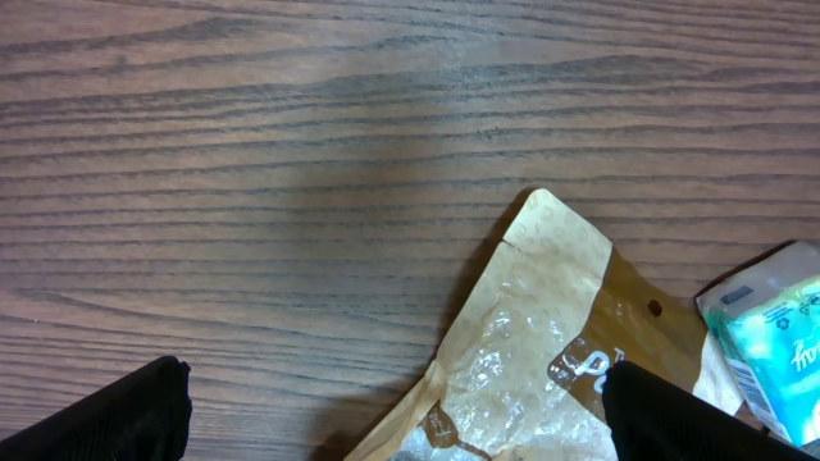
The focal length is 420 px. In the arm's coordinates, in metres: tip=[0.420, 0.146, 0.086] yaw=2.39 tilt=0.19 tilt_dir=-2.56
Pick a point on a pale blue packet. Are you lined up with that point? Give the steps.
Pale blue packet: at (759, 307)
Going straight down, the gripper lands at: (397, 258)
Error right in the image ≈ 0.143 m
Error up in the image ≈ -0.013 m
Image right, in the arm's axes = (cos(yaw), sin(yaw)) = (cos(2.39), sin(2.39)) = (-0.731, 0.683)
Image up, in the arm's axes = (-sin(yaw), cos(yaw)) = (-0.683, -0.731)
Move = error right × image right + error up × image up = 0.143 × (-0.731, 0.683) + (-0.013) × (-0.683, -0.731) = (-0.096, 0.107) m
New position = tip + move = (0.420, 0.146) + (-0.096, 0.107) = (0.324, 0.253) m
Distance to move = √((-0.096)² + 0.107²) = 0.144 m
Lined up (within 0.02 m)? 0.144 ≥ 0.02, so no
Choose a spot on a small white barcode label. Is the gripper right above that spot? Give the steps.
Small white barcode label: at (747, 379)
Going straight down, the gripper lands at: (397, 258)
Error right in the image ≈ 0.153 m
Error up in the image ≈ -0.050 m
Image right, in the arm's axes = (cos(yaw), sin(yaw)) = (cos(2.39), sin(2.39)) = (-0.731, 0.683)
Image up, in the arm's axes = (-sin(yaw), cos(yaw)) = (-0.683, -0.731)
Move = error right × image right + error up × image up = 0.153 × (-0.731, 0.683) + (-0.050) × (-0.683, -0.731) = (-0.078, 0.141) m
New position = tip + move = (0.420, 0.146) + (-0.078, 0.141) = (0.342, 0.287) m
Distance to move = √((-0.078)² + 0.141²) = 0.161 m
Lined up (within 0.02 m)? 0.161 ≥ 0.02, so no
